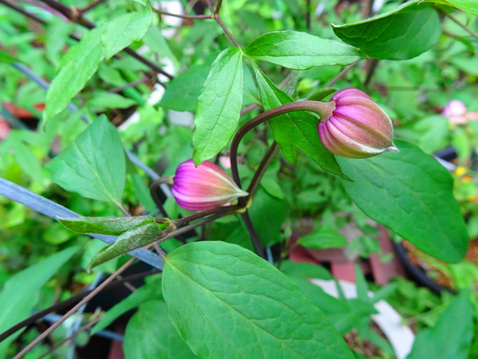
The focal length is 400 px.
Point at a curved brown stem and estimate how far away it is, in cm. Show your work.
Location: (265, 117)
Opposite edges: (229, 154), (329, 103)
Size in pixels = sqrt((329 - 229)**2 + (154 - 103)**2) = 112 px
Real size ~ 3.1 cm
Distance = focal length * real size / size in pixels = 400 * 3.1 / 112 = 11.1 cm
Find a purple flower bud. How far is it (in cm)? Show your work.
Location: (355, 126)
Opposite edges: (329, 112), (397, 149)
Size in pixels = sqrt((397 - 329)**2 + (149 - 112)**2) = 77 px
Real size ~ 2.2 cm
Distance = focal length * real size / size in pixels = 400 * 2.2 / 77 = 11.4 cm
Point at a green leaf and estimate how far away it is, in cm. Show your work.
Location: (409, 199)
Opposite edges: (337, 157), (467, 247)
Size in pixels = sqrt((467 - 337)**2 + (247 - 157)**2) = 158 px
Real size ~ 5.8 cm
Distance = focal length * real size / size in pixels = 400 * 5.8 / 158 = 14.7 cm
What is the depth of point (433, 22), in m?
0.149
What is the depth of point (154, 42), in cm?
18.1
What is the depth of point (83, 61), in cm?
12.7
